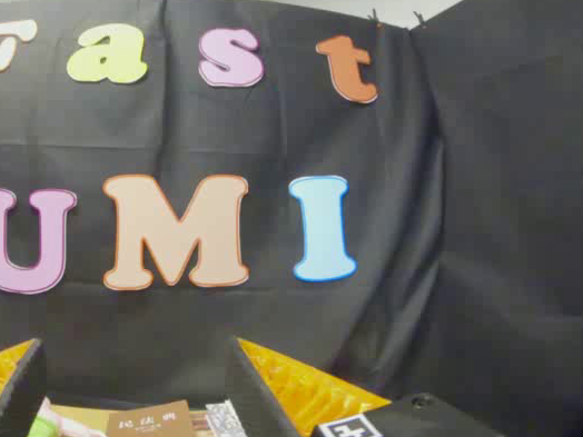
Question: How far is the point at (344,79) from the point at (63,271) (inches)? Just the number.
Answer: 44.2

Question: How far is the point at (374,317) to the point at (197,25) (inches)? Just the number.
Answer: 46.8

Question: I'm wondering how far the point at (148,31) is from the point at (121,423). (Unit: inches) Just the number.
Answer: 49.5

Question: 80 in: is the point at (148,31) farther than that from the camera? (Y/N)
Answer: N

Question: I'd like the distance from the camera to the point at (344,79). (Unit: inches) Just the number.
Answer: 46.7

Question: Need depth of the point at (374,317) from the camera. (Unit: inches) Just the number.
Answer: 40.8

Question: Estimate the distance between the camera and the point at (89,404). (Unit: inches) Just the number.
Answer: 29.6

